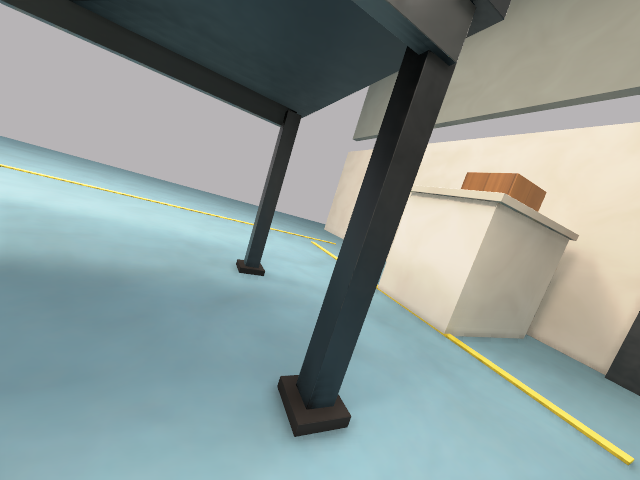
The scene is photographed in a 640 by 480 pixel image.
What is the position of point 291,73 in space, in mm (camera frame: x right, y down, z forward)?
(-98, -571, 851)

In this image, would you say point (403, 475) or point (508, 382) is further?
point (508, 382)

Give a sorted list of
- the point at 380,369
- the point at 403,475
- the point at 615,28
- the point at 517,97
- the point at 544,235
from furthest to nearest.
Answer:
the point at 517,97, the point at 615,28, the point at 544,235, the point at 380,369, the point at 403,475

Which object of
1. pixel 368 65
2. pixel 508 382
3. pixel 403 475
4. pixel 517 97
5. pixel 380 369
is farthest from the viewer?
pixel 517 97

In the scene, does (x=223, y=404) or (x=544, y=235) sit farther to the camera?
(x=544, y=235)

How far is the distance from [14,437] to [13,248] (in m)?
0.797

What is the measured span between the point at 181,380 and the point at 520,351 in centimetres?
168.4

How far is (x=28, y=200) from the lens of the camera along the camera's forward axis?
4.341ft

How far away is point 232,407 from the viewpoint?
1.667 ft

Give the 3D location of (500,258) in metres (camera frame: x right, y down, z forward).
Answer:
(0.937, 0.096, 1.288)

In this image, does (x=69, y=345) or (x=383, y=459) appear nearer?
(x=383, y=459)

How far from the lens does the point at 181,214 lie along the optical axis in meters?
2.149

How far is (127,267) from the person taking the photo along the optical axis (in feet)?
3.095

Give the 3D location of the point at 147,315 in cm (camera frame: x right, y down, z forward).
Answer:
(-49.2, 21.5, 70.7)

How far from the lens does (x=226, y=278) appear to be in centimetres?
112.5

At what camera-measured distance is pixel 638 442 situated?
2.782 feet

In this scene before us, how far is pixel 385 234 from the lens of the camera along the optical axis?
0.486 metres

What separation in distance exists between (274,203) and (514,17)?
302.0 centimetres

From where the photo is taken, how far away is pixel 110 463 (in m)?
0.361

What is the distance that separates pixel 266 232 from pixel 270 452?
94.6 centimetres

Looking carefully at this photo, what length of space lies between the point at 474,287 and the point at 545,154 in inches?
57.34

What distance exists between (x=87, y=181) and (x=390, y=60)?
9.392 ft

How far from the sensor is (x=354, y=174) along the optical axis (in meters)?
4.222
